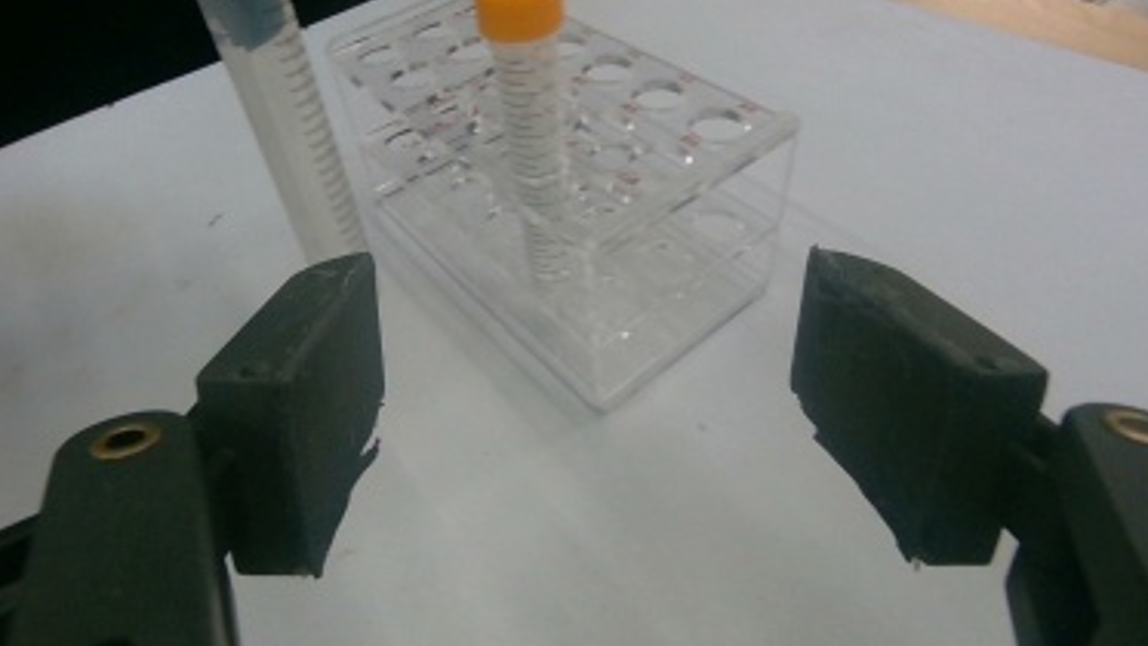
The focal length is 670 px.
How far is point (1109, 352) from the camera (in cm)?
20.9
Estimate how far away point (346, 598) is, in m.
0.184
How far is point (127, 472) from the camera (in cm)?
6.4
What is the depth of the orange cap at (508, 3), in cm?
15.3
